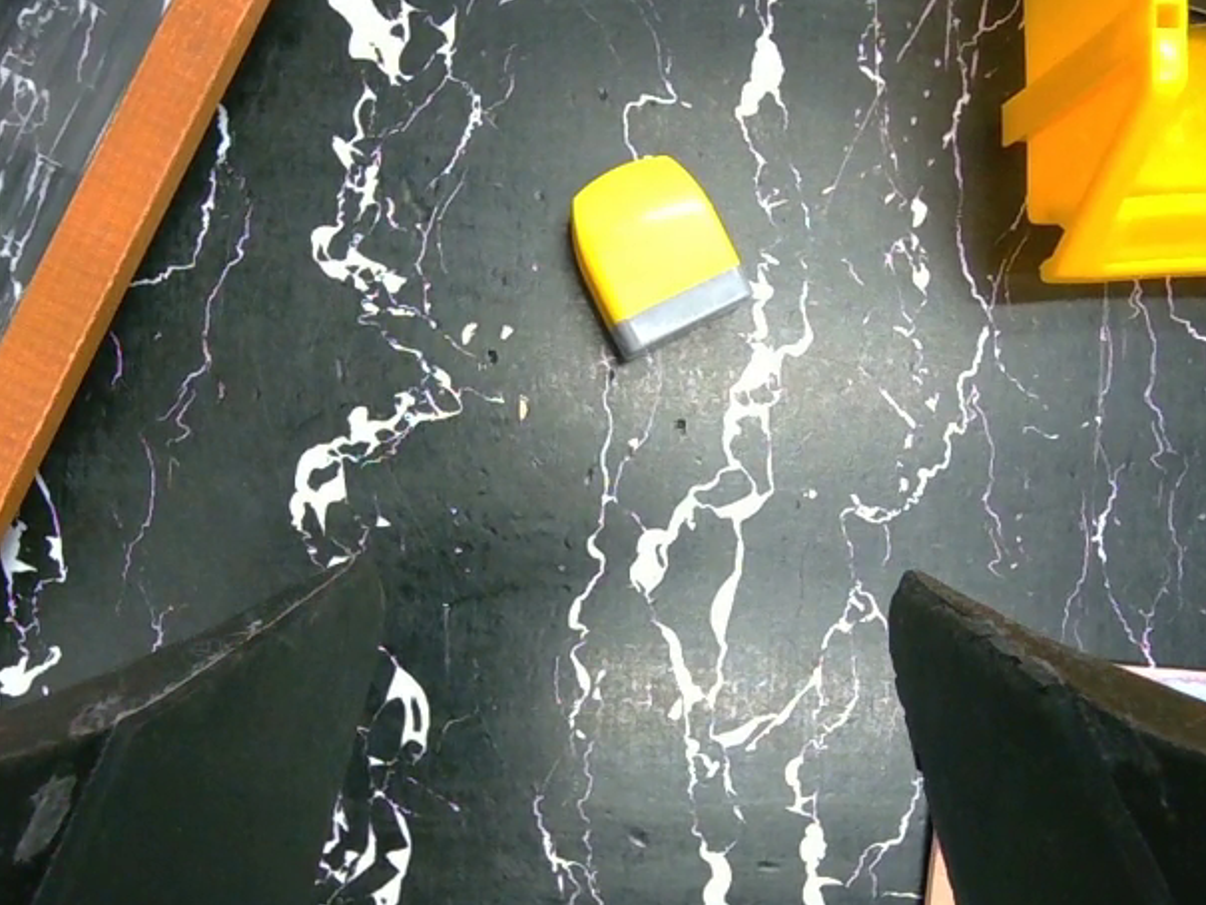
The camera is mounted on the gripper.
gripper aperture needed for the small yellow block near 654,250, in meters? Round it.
roughly 0.04 meters

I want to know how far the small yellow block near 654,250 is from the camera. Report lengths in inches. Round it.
About 10 inches.

